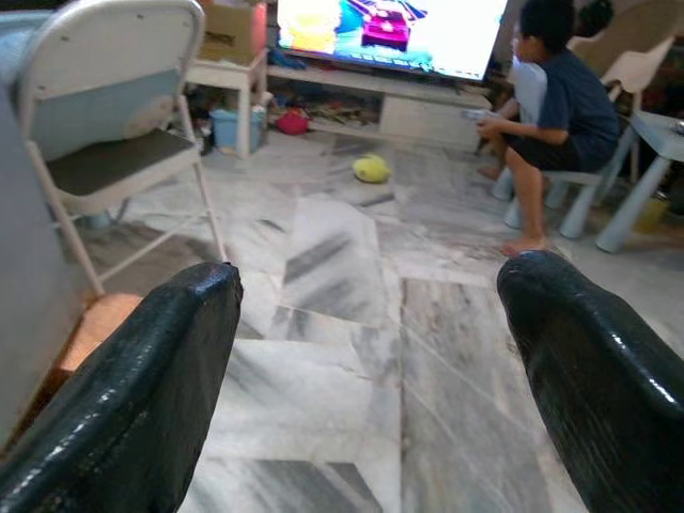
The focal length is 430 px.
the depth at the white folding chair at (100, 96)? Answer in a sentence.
I'd estimate 884 mm.

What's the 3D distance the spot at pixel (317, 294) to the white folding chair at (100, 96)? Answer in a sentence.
It comes to 753 mm.

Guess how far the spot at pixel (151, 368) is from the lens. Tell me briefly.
Around 61 mm.

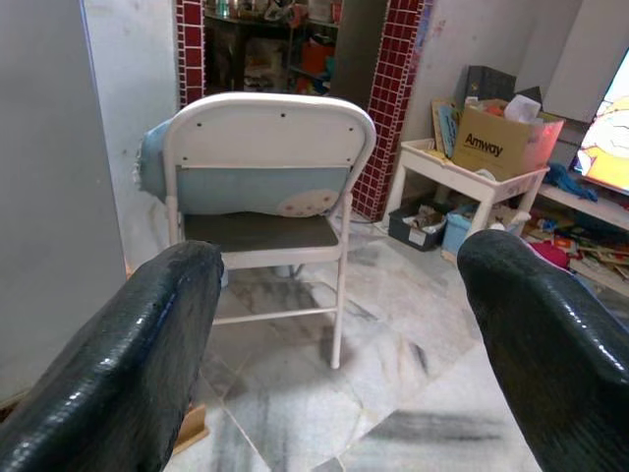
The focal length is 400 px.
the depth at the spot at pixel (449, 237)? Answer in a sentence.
I'd estimate 1714 mm.

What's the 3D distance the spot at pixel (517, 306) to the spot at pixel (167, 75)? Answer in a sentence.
It comes to 1147 mm.

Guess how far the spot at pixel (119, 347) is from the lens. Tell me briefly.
Around 58 mm.

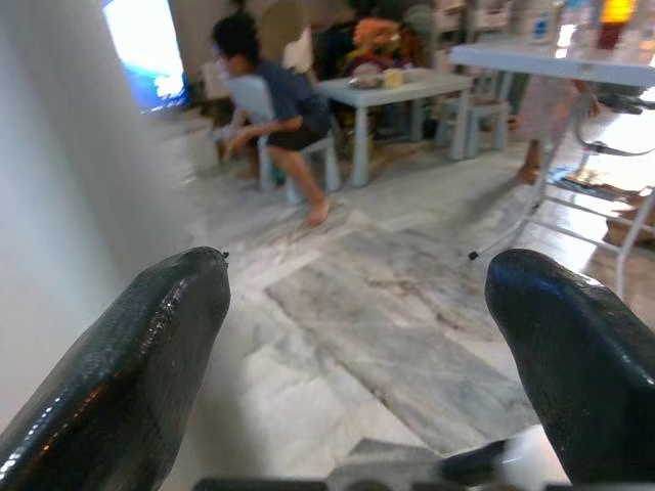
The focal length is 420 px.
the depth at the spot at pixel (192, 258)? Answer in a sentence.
I'd estimate 83 mm.

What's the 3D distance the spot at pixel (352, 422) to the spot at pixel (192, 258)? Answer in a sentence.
It comes to 1052 mm.

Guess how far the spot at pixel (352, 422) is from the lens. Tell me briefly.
Around 1034 mm.

